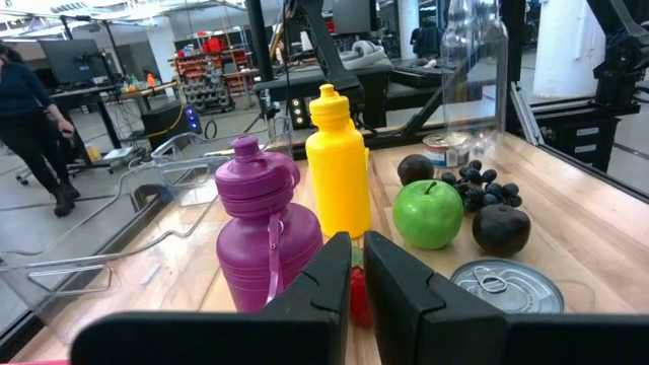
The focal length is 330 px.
Question: If you removed whichever of the green apple or the purple bottle seen at [269, 241] is further left in the image, which would remain?
Answer: the green apple

Question: If the image is covered over from the top downward, is the red strawberry seen at [359, 303] hidden before the green apple?
Answer: no

Question: When pixel columns are numbered from the right, which object has the smaller column index, the purple bottle seen at [269, 241] or the green apple?
Answer: the green apple

Question: If a photographer sorted just the purple bottle seen at [269, 241] and the green apple into near and far layers, would the green apple go in the foreground or the background?
Answer: the background

